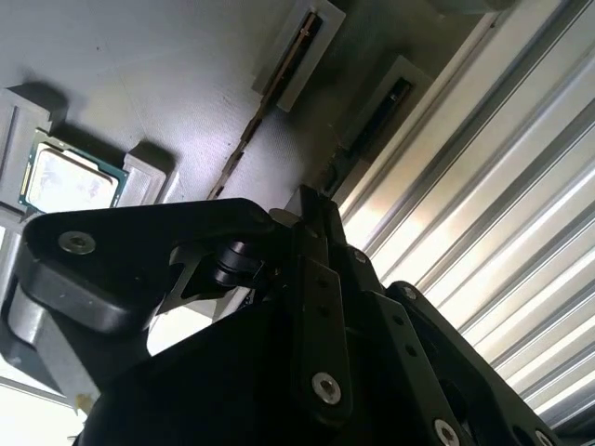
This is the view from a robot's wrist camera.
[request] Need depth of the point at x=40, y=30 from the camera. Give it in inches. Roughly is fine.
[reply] Approximately 5 inches
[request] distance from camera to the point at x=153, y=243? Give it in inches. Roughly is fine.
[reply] Approximately 3 inches
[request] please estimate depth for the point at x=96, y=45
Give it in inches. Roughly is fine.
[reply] Approximately 5 inches
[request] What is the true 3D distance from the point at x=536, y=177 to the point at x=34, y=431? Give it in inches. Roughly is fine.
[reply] Approximately 14 inches
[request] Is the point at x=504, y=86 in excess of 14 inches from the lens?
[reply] No
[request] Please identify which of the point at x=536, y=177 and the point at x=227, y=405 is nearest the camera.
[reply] The point at x=227, y=405
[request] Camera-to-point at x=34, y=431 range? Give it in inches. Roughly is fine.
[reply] Approximately 10 inches
